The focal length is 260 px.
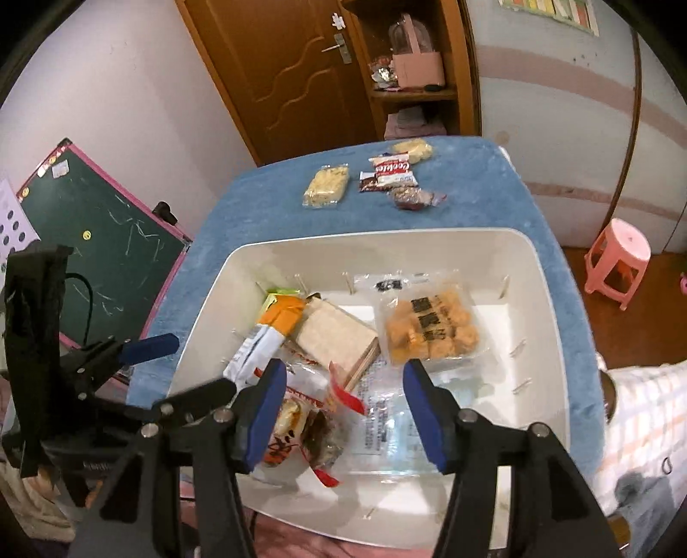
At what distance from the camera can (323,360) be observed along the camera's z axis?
0.234 meters

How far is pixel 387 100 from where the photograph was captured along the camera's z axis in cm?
71.6

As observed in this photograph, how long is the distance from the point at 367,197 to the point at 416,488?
40.6cm

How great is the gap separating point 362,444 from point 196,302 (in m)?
0.341

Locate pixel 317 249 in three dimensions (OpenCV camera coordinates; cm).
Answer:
(-2.6, -4.6, 26.0)

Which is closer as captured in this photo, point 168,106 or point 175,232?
point 175,232

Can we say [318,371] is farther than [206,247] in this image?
No

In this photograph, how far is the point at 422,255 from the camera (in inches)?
9.43

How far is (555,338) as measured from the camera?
5.27 inches

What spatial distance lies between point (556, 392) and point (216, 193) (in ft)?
5.118

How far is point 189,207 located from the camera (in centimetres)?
109.4

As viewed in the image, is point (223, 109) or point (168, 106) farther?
point (223, 109)

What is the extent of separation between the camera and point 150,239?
2.162ft

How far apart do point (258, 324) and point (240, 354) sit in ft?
0.124

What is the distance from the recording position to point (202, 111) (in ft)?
3.387

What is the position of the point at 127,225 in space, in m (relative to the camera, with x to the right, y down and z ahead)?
(-0.679, -0.216, 0.592)

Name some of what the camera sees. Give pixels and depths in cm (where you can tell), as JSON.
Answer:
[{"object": "clear dark-fruit packet", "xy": [322, 434]}, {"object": "red-and-white cookie pack", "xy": [391, 170], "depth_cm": 40.2}, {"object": "yellow noodle-looking pack", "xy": [325, 186], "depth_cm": 42.0}, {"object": "red-and-white bag", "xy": [292, 425], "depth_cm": 17.8}]

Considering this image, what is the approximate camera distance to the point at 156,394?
0.298 metres
